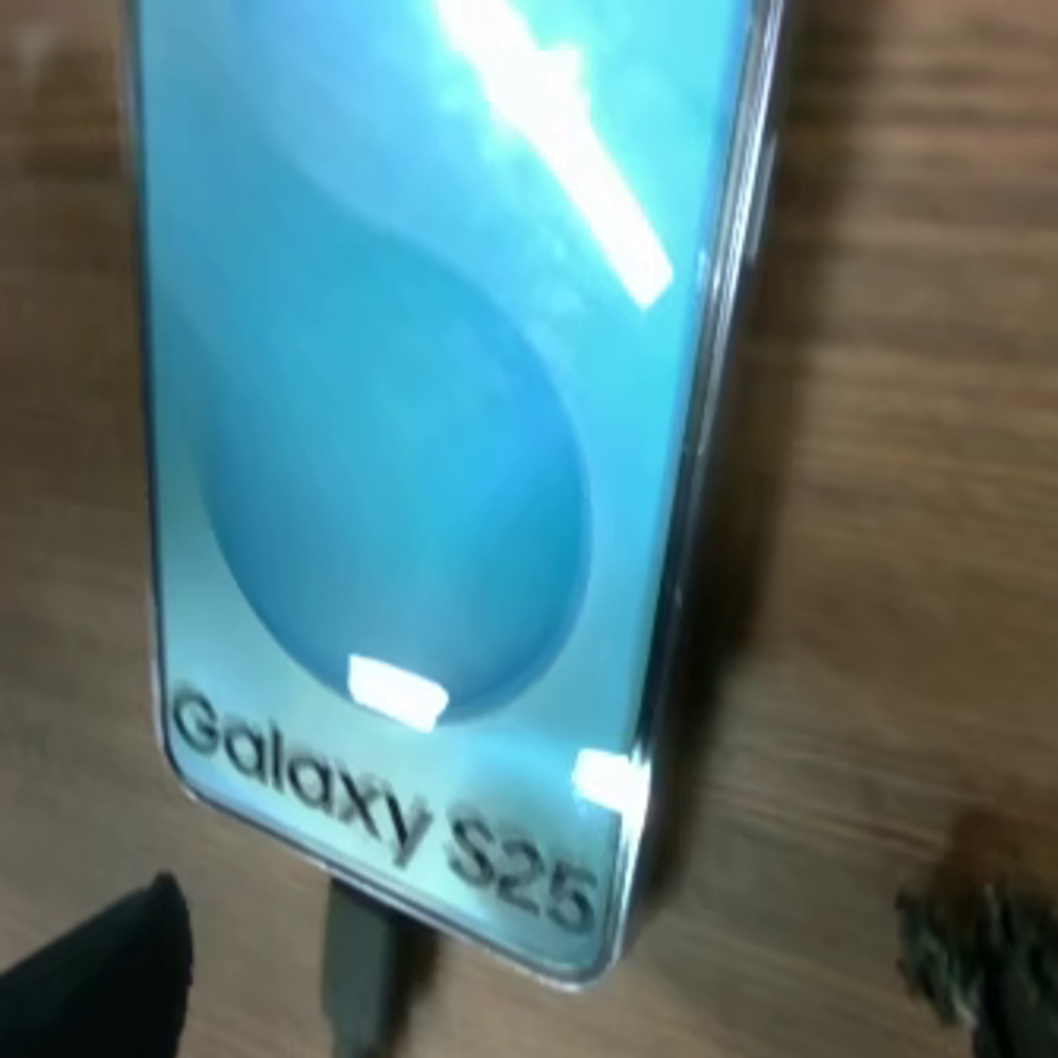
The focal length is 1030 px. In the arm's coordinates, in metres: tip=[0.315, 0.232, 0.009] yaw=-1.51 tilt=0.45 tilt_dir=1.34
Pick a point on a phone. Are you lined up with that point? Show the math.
Phone: pixel (453, 175)
Where the gripper would land: (632, 870)
Error right in the image ≈ -0.017 m
Error up in the image ≈ 0.068 m
Image right, in the arm's axes = (cos(yaw), sin(yaw)) = (cos(-1.51), sin(-1.51)) = (0.061, -0.998)
Image up, in the arm's axes = (-sin(yaw), cos(yaw)) = (0.998, 0.061)
Move = error right × image right + error up × image up = -0.017 × (0.061, -0.998) + 0.068 × (0.998, 0.061) = (0.067, 0.021) m
Goal = tip + move = (0.315, 0.232) + (0.067, 0.021) = (0.382, 0.253) m
Distance to move = √(0.067² + 0.021²) = 0.070 m
Lined up (within 0.02 m)? 0.070 ≥ 0.02, so no
